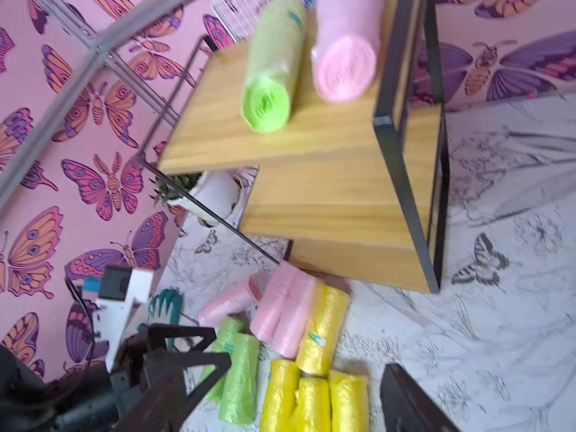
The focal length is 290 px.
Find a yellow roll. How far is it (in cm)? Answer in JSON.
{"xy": [319, 343], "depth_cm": 46.5}
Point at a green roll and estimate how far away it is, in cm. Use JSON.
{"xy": [276, 48], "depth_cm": 24.3}
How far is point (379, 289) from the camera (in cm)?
49.8
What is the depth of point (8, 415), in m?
0.205
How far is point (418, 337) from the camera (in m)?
0.439
